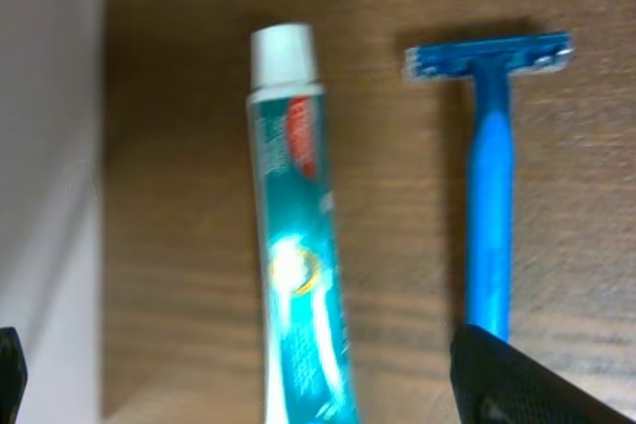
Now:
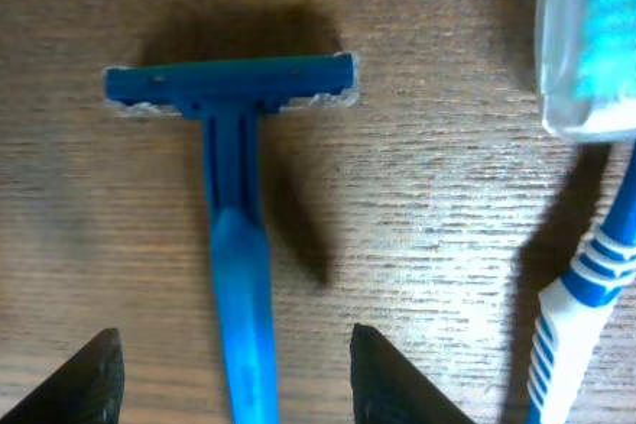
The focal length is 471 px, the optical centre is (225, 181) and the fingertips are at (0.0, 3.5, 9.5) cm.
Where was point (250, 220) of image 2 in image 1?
[506, 122]
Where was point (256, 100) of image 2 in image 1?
[508, 57]
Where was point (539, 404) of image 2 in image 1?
out of view
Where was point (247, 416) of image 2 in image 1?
[486, 307]
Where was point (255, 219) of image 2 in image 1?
[508, 122]
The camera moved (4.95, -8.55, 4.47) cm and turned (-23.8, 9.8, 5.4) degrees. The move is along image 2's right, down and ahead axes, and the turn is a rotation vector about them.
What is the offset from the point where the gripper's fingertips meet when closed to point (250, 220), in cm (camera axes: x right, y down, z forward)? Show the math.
Same point in image 1: (506, 122)
Lens distortion: small
Without the rotation = (506, 122) rotated by (23.8, -9.8, -5.4) degrees = (423, -112)
Disparity in y = -112 - 220 = -332 px
Pixels from centre = -112 - 181 = -293 px
Depth = (focal length * move down - pixels from centre * move ahead) / disparity = (471 * (-8.55) - (-293) * 4.47) / (-332) = (-4027.05 - (-1309.71)) / (-332) = -2717.34 / (-332) = 8.2 cm
Right of the camera = (x - centre x) * depth / focal length = (250 - 225) * 8.2 / 471 = 0.4 cm
Down from the camera = (y - centre y) * depth / focal length = (220 - 181) * 8.2 / 471 = 0.7 cm
From the fingertips = (right, down, depth) - fingertips = (0.4, 0.7, 8.2) - (0.0, 3.5, 9.5) = (0.4, -2.8, -1.3) cm
If I closed now, would that point be between the fingertips? no
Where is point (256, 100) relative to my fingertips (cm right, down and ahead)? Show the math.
Same point in image 1: (508, 57)
Lens distortion: small
Without the rotation = (508, 57) rotated by (23.8, -9.8, -5.4) degrees = (434, -198)
Disparity in y = -198 - 100 = -298 px
Pixels from centre = -198 - 181 = -379 px
Depth = (focal length * move down - pixels from centre * move ahead) / disparity = (471 * (-8.55) - (-379) * 4.47) / (-298) = (-4027.05 - (-1694.13)) / (-298) = -2332.92 / (-298) = 7.8 cm
Right of the camera = (x - centre x) * depth / focal length = (256 - 225) * 7.8 / 471 = 0.5 cm
Down from the camera = (y - centre y) * depth / focal length = (100 - 181) * 7.8 / 471 = -1.3 cm
From the fingertips = (right, down, depth) - fingertips = (0.5, -1.3, 7.8) - (0.0, 3.5, 9.5) = (0.5, -4.8, -1.7) cm
If I closed now, would that point be between the fingertips? no
